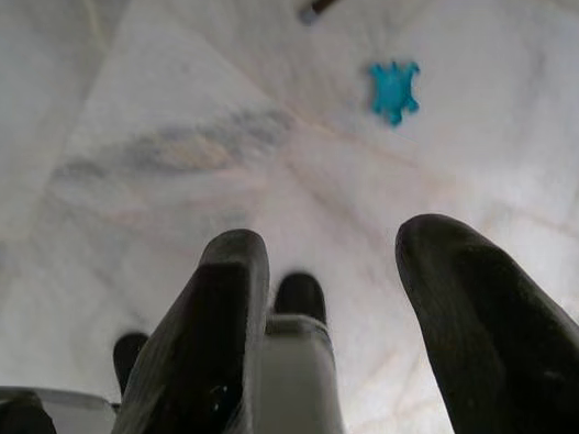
Is the small turquoise toy at [392, 89] at less than 1 meter from the camera? yes
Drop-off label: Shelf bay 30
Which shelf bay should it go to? It should go to shelf bay 30.
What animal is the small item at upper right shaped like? Turtle
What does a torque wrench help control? How tightly a bolt is turned
What distance separates pixel [479, 212] from the camera? [meters] about 0.637 meters
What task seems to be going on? Reaching to pick up a small toy
Determine the distance from pixel [170, 21] to the small turquoise toy at [392, 89]. [meters] about 0.354 meters
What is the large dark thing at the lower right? A black gripper finger
